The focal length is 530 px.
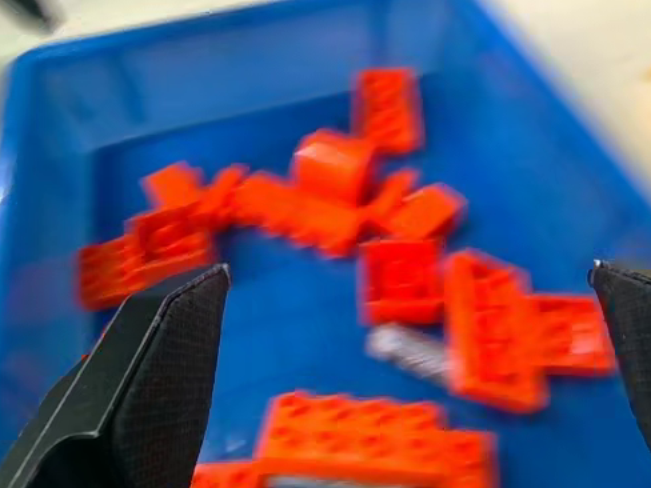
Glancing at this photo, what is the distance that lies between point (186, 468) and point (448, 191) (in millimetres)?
205

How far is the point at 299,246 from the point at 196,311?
0.16 meters

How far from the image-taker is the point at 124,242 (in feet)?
0.76

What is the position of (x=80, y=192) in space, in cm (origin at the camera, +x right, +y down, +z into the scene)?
(-12.6, -2.6, 27.1)

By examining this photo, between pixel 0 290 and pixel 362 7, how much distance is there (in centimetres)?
21.5

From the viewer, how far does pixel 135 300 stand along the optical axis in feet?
0.25

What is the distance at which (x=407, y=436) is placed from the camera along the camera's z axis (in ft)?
0.57

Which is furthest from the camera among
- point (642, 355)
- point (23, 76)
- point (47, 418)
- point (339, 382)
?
point (23, 76)

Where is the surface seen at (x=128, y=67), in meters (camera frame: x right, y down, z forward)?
(-0.099, -0.089, 0.266)

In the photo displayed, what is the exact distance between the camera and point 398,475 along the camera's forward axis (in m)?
0.17

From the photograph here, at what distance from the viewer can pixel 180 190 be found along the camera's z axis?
25.1 centimetres

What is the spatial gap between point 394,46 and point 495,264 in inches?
5.55

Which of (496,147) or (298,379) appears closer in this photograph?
(298,379)

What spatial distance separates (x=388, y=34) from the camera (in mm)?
289

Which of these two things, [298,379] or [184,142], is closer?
[298,379]

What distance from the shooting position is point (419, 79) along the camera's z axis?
0.31 meters

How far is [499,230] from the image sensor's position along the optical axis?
0.785ft

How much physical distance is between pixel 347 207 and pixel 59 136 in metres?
0.15

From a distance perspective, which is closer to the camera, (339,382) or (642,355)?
(642,355)

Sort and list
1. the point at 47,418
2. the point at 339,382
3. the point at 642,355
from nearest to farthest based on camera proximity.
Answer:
the point at 47,418 < the point at 642,355 < the point at 339,382

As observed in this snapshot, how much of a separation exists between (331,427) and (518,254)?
11.4cm

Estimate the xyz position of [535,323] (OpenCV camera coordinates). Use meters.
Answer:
(0.080, 0.030, 0.198)

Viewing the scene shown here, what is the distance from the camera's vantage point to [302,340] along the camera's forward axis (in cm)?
21.0
